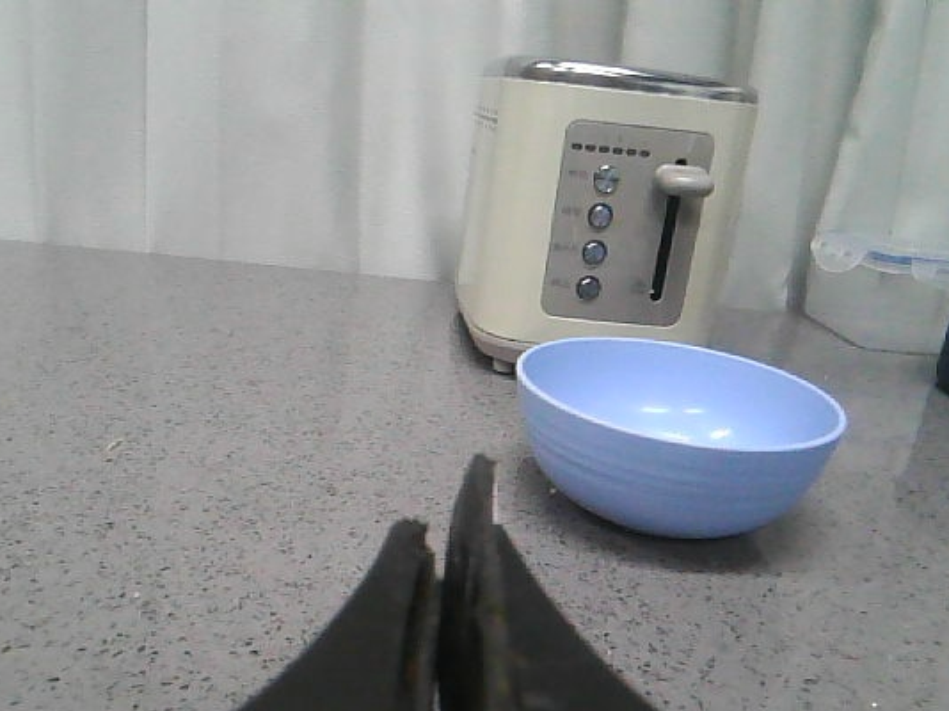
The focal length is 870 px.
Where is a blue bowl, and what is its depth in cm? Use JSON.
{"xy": [638, 463], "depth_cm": 31.7}
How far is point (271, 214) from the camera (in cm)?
74.8
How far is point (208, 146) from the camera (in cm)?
72.2
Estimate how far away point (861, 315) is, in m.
0.71
